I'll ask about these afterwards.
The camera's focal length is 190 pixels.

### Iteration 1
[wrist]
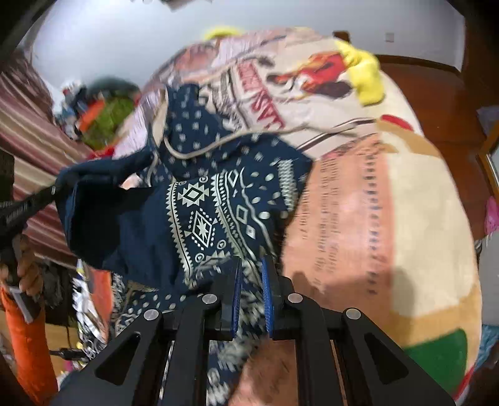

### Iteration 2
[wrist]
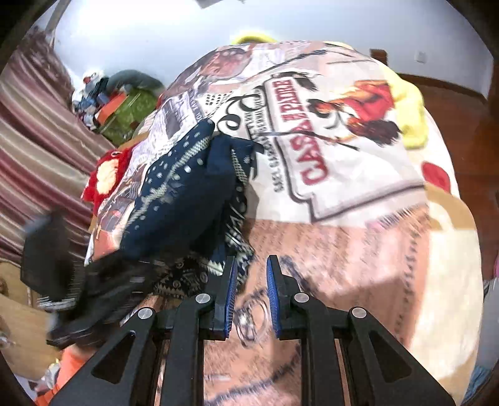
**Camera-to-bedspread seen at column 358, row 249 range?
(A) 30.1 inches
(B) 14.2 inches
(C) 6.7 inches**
(C)

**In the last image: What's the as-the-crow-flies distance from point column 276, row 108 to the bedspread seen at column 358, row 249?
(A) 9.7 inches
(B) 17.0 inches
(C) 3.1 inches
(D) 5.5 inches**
(A)

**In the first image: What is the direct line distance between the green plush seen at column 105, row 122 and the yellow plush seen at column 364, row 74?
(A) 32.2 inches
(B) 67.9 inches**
(B)

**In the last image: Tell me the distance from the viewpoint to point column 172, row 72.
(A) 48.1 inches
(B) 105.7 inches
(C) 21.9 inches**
(A)

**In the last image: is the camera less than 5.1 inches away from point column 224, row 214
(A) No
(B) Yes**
(A)

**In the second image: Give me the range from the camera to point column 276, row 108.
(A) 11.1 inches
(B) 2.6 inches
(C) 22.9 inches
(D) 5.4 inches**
(A)

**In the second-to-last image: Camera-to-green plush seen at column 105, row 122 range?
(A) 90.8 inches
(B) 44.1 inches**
(B)

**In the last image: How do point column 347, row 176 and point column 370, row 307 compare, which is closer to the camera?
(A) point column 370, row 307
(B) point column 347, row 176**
(A)

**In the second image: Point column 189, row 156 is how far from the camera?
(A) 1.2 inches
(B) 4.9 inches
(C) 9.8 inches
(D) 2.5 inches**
(C)

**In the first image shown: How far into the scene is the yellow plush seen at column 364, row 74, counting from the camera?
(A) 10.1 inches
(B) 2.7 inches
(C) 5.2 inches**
(A)

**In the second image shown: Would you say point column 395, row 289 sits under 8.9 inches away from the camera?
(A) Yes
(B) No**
(A)

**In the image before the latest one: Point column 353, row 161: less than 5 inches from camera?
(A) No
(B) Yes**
(A)

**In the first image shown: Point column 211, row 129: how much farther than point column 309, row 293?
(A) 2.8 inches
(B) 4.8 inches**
(B)

